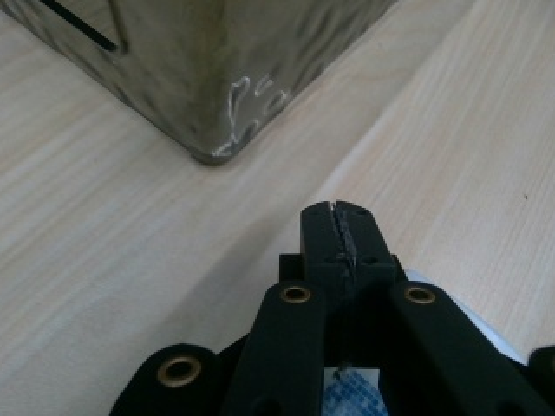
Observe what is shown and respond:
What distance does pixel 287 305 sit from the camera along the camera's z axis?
6.8cm

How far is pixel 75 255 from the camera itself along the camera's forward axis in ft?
0.407

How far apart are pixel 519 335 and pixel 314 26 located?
0.427 feet

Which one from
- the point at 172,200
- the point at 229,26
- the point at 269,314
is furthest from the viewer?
the point at 172,200

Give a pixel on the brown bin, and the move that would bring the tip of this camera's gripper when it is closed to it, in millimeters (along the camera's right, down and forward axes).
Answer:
(195, 78), offset (-39, -43, -9)

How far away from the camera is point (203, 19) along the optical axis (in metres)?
0.086

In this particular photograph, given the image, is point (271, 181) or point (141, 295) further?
point (271, 181)

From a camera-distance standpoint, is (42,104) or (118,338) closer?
(118,338)

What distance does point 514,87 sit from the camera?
0.180m

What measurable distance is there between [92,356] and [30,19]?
12.6 cm

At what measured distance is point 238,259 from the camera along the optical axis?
0.424ft

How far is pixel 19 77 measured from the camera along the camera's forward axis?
15.0 cm

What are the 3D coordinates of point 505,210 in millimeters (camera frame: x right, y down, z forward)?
(94, 1, 149)

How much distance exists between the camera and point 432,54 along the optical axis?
0.597ft

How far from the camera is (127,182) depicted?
0.136 m

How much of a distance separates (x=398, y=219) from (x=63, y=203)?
0.119m

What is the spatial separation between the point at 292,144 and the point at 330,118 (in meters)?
0.022

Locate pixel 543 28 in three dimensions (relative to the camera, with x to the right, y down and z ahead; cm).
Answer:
(15.0, -10.1, 20.2)
